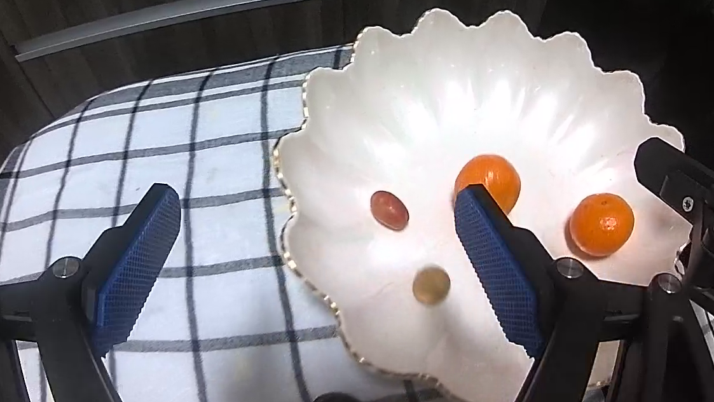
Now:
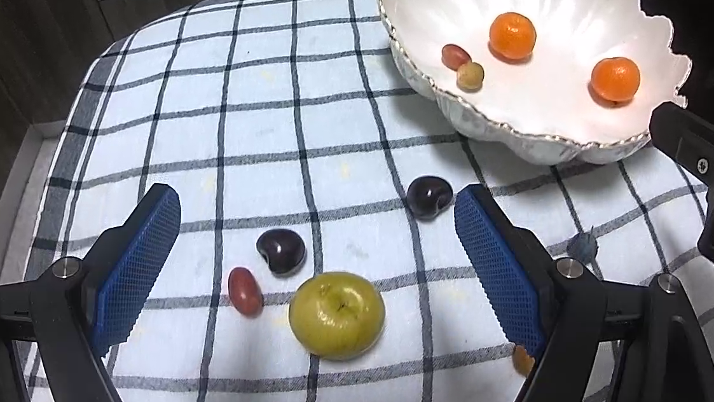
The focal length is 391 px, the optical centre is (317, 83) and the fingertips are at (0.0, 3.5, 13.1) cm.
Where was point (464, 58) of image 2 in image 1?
[399, 214]
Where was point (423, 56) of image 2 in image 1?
[339, 211]
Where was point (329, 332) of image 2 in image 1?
out of view
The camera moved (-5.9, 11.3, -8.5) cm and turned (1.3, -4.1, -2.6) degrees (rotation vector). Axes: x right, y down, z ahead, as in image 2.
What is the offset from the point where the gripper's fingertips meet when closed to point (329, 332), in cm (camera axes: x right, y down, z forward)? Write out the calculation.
In image 1: out of view, so can't triangulate
Estimated depth ≈ 15.5 cm
Right of the camera ≈ 0.6 cm
Down from the camera ≈ 11.6 cm
Offset = (right, down, depth) - fingertips = (0.6, 11.6, 15.5) - (0.0, 3.5, 13.1) = (0.6, 8.1, 2.4) cm
Is that point where the fingertips would close? no
